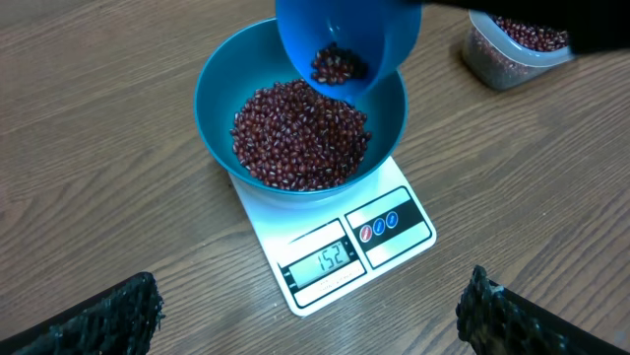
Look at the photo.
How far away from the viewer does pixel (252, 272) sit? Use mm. 293 mm
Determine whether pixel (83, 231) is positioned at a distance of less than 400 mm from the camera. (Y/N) Y
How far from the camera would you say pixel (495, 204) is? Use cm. 32.9 cm
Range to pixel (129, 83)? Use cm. 37.0 cm
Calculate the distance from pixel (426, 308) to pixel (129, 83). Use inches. 15.7 in
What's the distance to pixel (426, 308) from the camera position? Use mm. 288 mm
